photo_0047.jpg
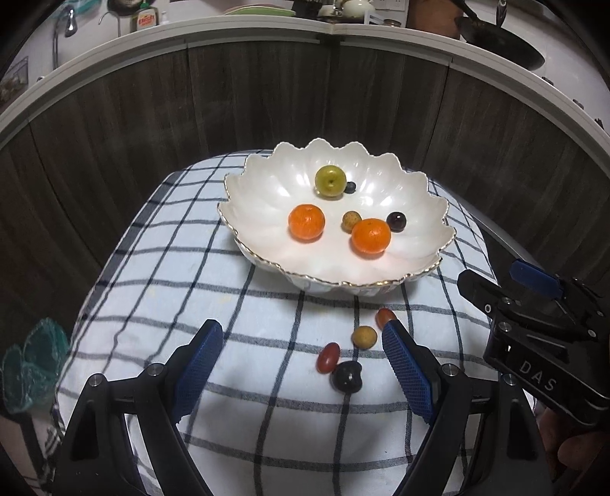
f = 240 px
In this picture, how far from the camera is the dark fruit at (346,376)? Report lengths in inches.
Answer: 6.7 inches
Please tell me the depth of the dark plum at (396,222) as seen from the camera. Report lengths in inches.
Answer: 11.6 inches
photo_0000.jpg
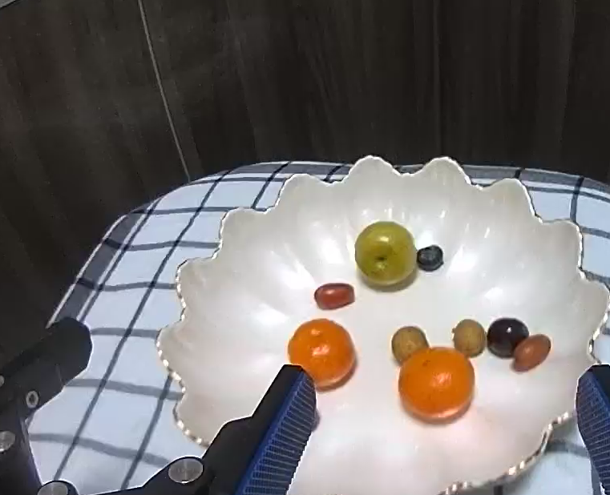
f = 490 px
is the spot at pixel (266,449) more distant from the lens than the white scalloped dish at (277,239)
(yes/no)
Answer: no
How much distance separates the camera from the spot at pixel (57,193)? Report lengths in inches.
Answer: 23.8 inches
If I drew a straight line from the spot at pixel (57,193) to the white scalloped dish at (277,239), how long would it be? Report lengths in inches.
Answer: 15.1 inches
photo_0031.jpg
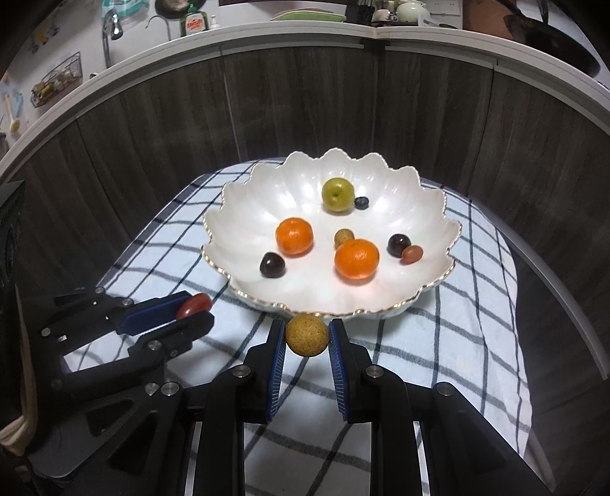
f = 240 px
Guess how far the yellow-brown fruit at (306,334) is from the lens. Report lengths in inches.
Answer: 4.2 inches
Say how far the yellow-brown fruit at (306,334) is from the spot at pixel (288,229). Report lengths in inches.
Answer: 6.9 inches
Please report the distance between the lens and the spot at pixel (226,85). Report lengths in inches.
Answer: 18.2 inches
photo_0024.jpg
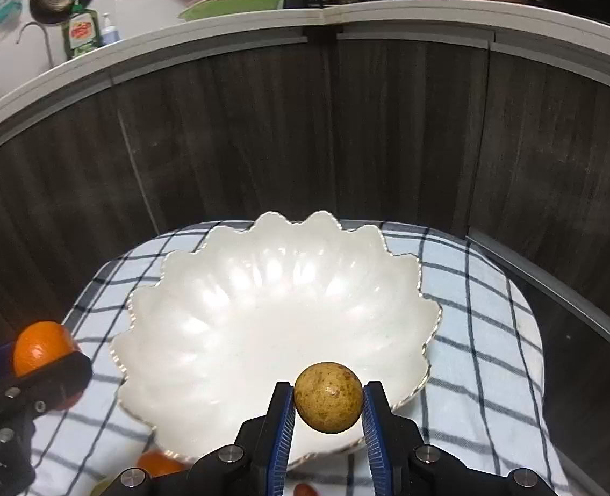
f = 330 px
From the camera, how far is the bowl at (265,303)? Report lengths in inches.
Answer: 14.1 inches
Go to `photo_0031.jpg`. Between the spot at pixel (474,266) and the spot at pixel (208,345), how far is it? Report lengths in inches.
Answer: 13.0 inches
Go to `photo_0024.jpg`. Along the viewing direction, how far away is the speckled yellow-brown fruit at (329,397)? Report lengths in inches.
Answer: 4.0 inches
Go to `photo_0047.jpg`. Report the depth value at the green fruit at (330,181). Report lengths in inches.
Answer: 12.7 inches
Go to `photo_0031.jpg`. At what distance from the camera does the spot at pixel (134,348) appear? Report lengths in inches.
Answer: 3.6 inches
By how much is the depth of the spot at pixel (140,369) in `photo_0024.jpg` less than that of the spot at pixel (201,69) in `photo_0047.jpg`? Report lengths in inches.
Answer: 4.7 inches
